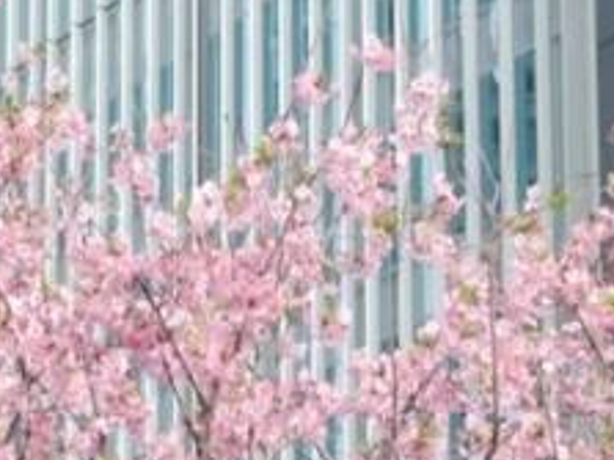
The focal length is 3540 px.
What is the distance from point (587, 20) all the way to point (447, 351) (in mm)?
33530

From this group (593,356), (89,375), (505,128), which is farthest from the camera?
(505,128)

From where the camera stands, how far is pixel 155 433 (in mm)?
16726

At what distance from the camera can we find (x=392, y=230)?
15874 mm

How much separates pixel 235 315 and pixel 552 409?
245 cm

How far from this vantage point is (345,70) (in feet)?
185

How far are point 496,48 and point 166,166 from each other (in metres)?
12.4

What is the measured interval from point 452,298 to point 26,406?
225 centimetres

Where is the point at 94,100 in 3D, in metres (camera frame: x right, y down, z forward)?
(-3.92, -2.40, 65.43)

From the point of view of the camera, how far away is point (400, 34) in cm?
5415

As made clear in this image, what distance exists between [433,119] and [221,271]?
5.62 feet

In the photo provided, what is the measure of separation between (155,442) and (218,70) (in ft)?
143

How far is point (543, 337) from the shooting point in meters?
18.4

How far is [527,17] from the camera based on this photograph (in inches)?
2010

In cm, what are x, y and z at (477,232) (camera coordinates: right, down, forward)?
(241, 4, 5021)

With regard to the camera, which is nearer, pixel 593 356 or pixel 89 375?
pixel 89 375

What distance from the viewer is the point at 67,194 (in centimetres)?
1791

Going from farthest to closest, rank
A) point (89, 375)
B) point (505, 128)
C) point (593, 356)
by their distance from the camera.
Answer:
point (505, 128), point (593, 356), point (89, 375)

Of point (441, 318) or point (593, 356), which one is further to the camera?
point (593, 356)

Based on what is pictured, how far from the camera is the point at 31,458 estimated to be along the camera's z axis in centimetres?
1574

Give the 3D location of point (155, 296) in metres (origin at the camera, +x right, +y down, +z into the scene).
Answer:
(-0.71, 0.31, 16.63)

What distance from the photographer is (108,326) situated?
53.7ft
